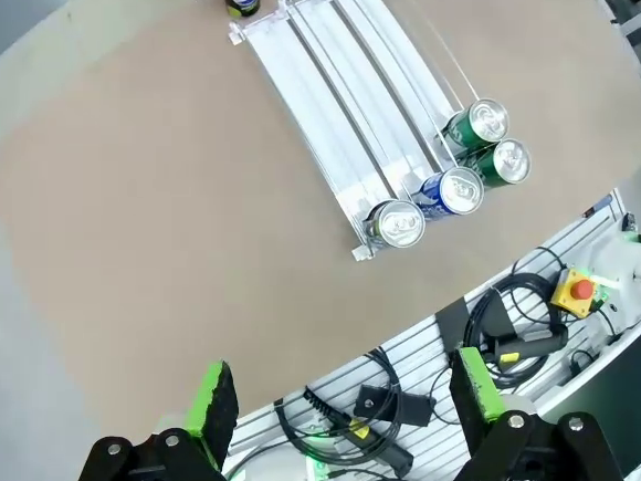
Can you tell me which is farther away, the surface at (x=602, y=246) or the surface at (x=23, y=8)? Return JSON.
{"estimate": "surface at (x=23, y=8)"}
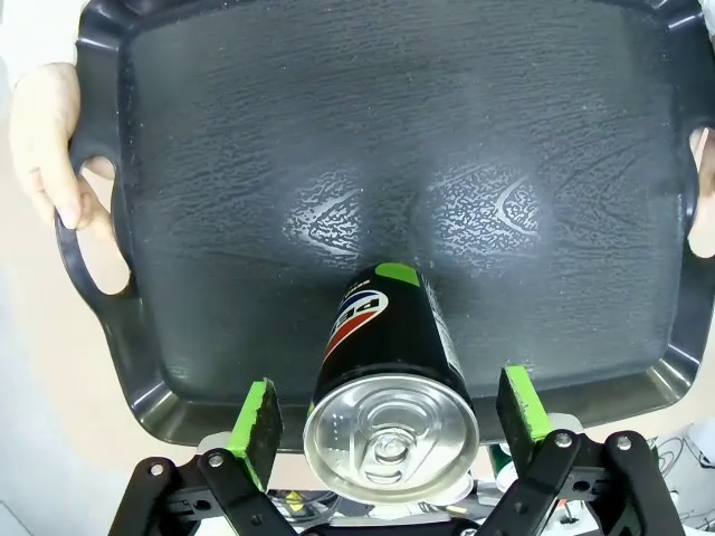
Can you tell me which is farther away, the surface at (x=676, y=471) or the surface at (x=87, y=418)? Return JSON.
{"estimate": "surface at (x=676, y=471)"}
